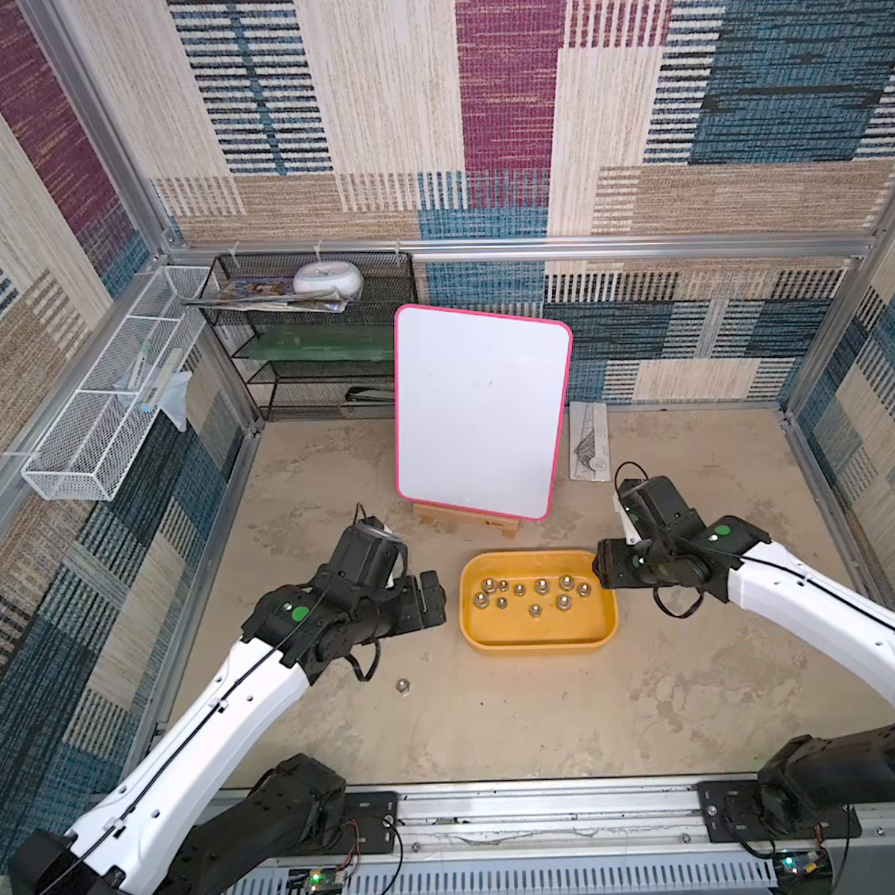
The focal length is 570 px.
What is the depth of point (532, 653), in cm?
89.4
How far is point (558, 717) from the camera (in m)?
0.837
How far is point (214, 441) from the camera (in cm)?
112.6
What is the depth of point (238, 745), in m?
0.462
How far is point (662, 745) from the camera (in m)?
0.814
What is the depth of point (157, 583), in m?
0.926
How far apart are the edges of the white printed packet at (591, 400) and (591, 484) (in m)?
0.209
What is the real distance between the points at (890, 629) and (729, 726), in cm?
43.8
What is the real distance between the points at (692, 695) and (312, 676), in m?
0.595
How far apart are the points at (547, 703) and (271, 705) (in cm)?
49.0
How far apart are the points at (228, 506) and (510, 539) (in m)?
0.585
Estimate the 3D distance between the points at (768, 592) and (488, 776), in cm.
49.0
